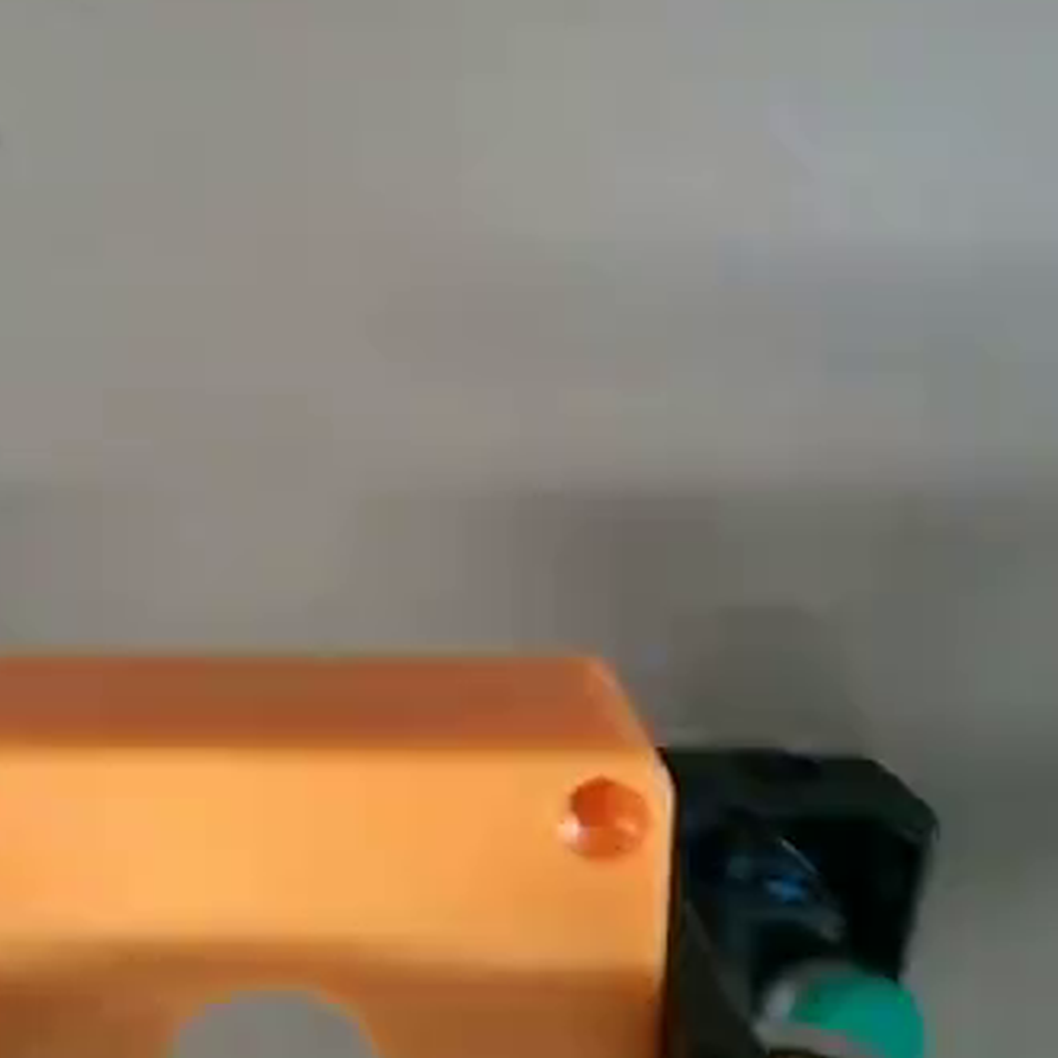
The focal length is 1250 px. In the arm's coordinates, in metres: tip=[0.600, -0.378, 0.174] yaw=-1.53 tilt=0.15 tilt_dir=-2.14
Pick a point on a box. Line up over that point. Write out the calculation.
Box: pixel (270, 940)
Where the gripper would land: (263, 564)
Error right in the image ≈ -0.004 m
Error up in the image ≈ 0.017 m (measured parallel to the ground, though from here the point appears below the landing spot)
Image right, in the arm's axes = (cos(yaw), sin(yaw)) = (cos(-1.53), sin(-1.53)) = (0.041, -0.999)
Image up, in the arm's axes = (-sin(yaw), cos(yaw)) = (0.999, 0.041)
Move = error right × image right + error up × image up = -0.004 × (0.041, -0.999) + 0.017 × (0.999, 0.041) = (0.017, 0.005) m
Goal = tip + move = (0.600, -0.378) + (0.017, 0.005) = (0.617, -0.373) m
Length of the move = √(0.017² + 0.005²) = 0.018 m
Lined up already (within 0.02 m)? 0.018 < 0.02, so yes
